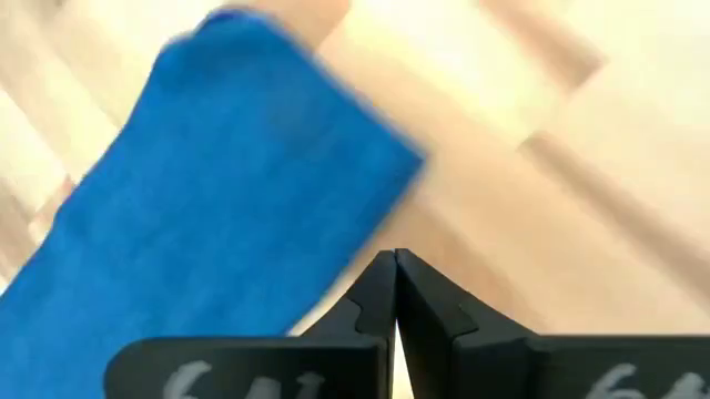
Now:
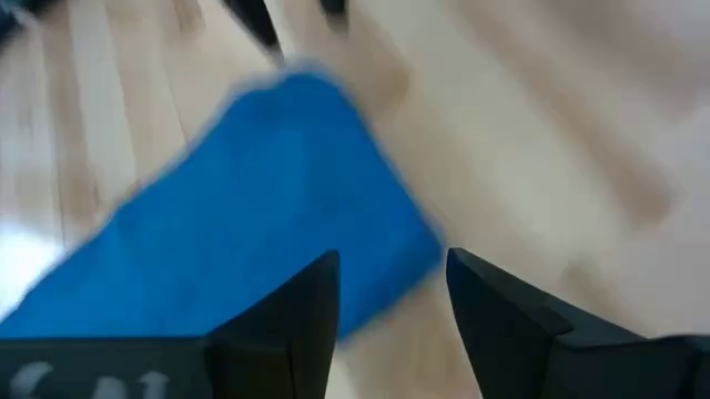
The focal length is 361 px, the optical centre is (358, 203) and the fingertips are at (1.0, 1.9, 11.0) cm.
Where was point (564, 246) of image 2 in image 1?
[516, 125]
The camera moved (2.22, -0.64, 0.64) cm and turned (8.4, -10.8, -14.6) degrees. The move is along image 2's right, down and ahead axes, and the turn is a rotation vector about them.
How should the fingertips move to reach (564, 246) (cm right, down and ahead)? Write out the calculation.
In image 1: (516, 125)
Lens distortion: small
With the camera's turn undone = (516, 125) rotated by (-8.4, 10.8, 14.6) degrees = (612, 228)
Parallax in x = 612 - 564 = 48 px
Pixels from centre = 612 - 358 = 254 px
Depth = (focal length × move right - pixels from centre × move ahead) / parallax = (361 × 2.22 - 254 × 0.64) / 48 = (801.42 - 162.56) / 48 = 638.86 / 48 = 13.3 cm
Right of the camera = (x - centre x) × depth / focal length = (564 - 358) × 13.3 / 361 = 7.6 cm
Down from the camera = (y - centre y) × depth / focal length = (246 - 203) × 13.3 / 361 = 1.6 cm
Offset = (right, down, depth) - fingertips = (7.6, 1.6, 13.3) - (1.0, 1.9, 11.0) = (6.6, -0.3, 2.3) cm
Between the fingers? no
